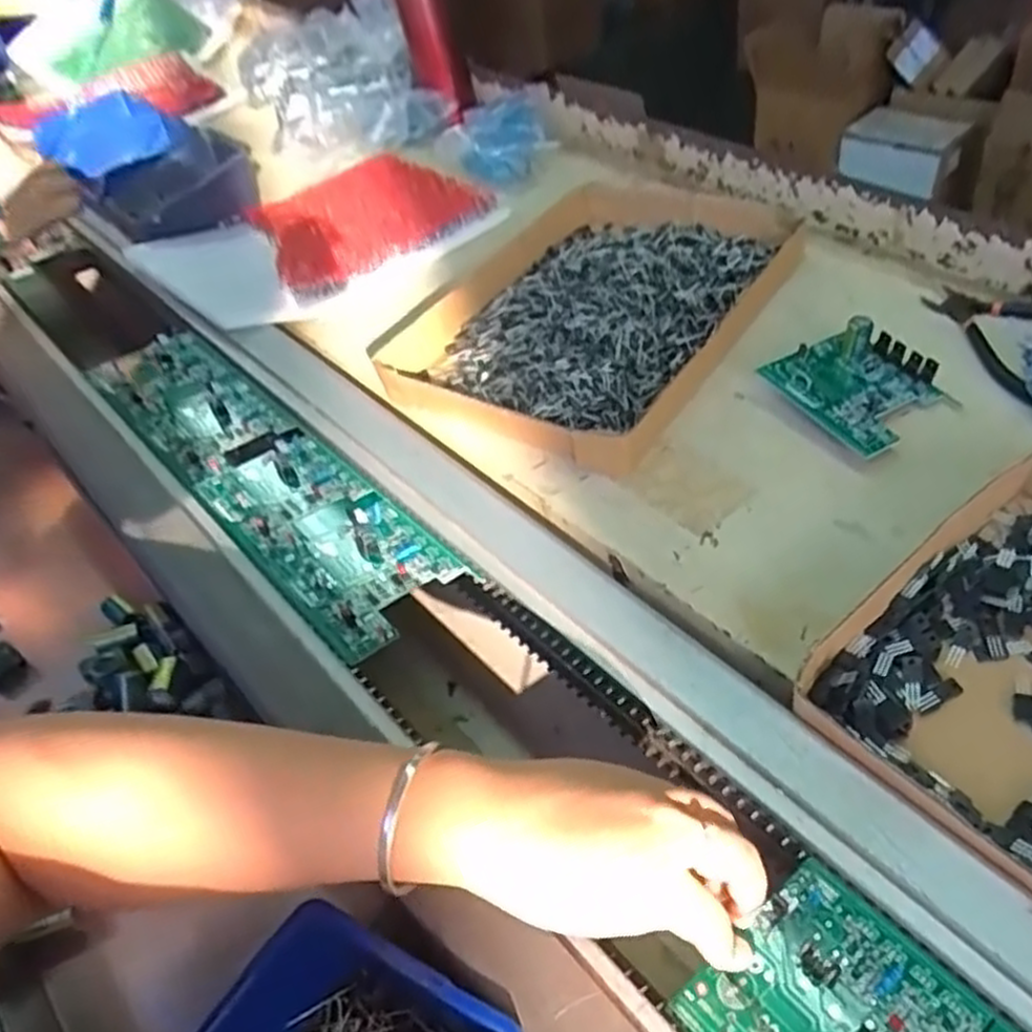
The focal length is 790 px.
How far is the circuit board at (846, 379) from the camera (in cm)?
55.0
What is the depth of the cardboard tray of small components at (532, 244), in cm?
64.5
